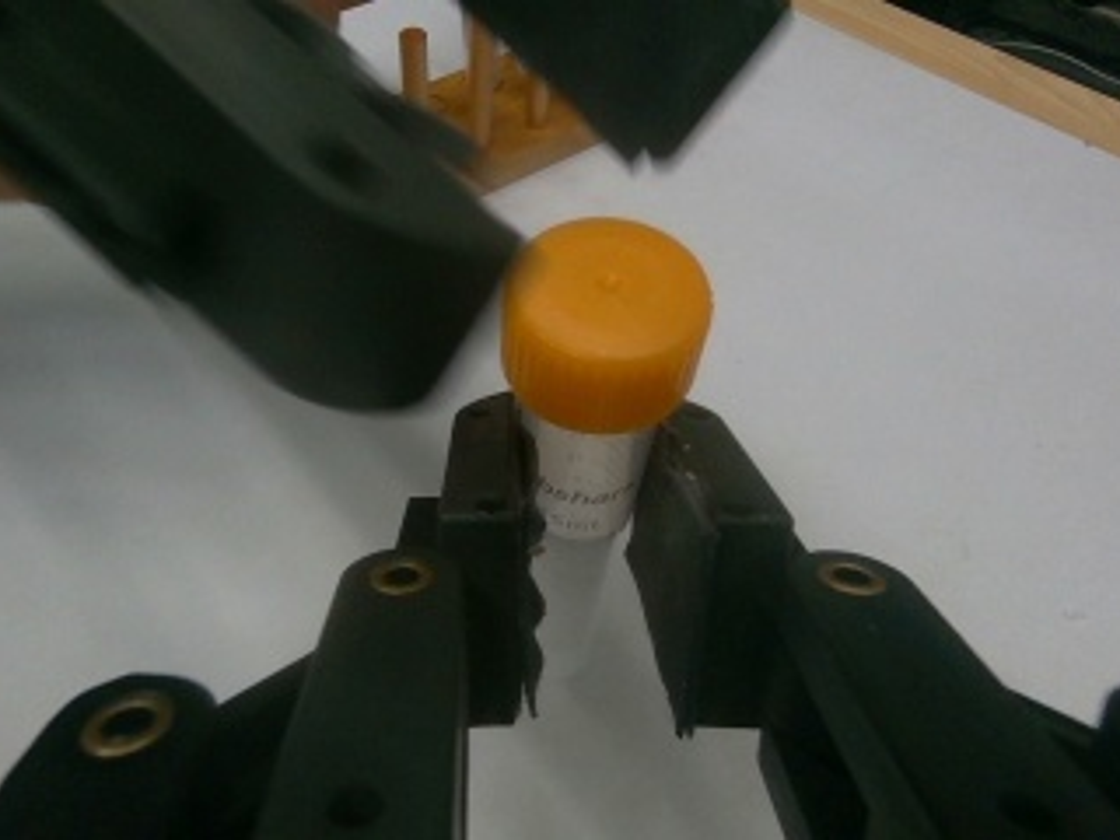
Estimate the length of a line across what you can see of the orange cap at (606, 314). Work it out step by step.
Physical size ~ 1.8 cm
Edges: (599, 433), (612, 219)
Size in the image = sqrt((612 - 599)**2 + (433 - 219)**2) = 214 px
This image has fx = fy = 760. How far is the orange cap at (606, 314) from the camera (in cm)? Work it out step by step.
Depth = focal length * physical size / size in the image = 760 * 1.8 / 214 = 6.4 cm
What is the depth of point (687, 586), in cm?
7.7
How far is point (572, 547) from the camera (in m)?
0.097
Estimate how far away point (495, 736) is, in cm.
19.3
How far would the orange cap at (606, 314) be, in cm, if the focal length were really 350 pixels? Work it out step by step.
Depth = focal length * physical size / size in the image = 350 * 1.8 / 214 = 2.9 cm
